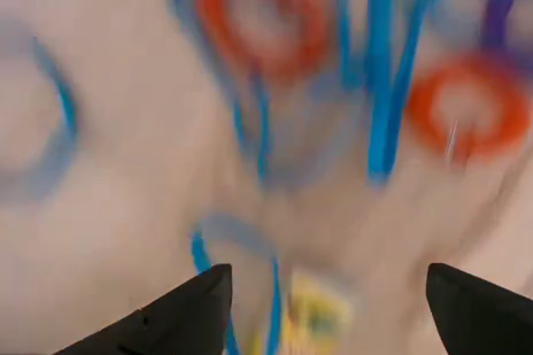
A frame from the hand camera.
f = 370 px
From the fingertips, how far forward (along the gripper axis) is the yellow packet near <300, 346>?
5.3 centimeters.

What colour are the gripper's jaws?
The jaws are black.

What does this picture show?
Two gripper jaws reach over a pale surface scattered with blurry coloured bands or rings and a small yellowish item.

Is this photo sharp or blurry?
The photo is quite blurry, apart from the dark gripper jaws at the bottom.

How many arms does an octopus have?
An octopus has eight arms.

The yellow packet near <300, 346> sideways from the fingers: how far?
0.9 centimeters to the left.

